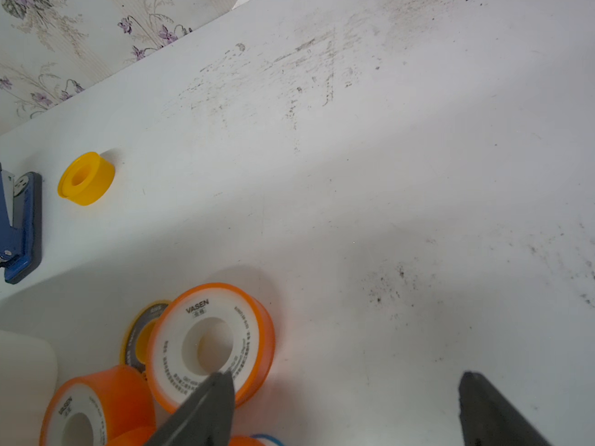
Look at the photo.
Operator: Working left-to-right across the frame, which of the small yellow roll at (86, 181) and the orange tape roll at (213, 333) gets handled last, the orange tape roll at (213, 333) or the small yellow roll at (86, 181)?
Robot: the orange tape roll
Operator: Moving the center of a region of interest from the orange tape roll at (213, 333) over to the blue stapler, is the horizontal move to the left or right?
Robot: left
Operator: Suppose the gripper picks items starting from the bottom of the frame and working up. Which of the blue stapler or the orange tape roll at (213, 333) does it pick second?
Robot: the blue stapler
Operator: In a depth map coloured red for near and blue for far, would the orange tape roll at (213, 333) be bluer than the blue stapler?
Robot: no
